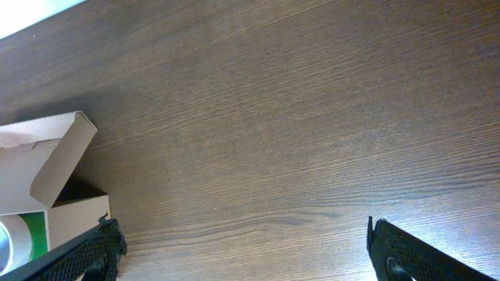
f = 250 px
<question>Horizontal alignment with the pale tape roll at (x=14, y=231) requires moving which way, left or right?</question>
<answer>The answer is left.</answer>
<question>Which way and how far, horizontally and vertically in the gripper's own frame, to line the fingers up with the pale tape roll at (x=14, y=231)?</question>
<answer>Go 32.2 cm left and 18.7 cm down.</answer>
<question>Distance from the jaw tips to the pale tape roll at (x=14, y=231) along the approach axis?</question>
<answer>About 18.8 cm along the axis.</answer>
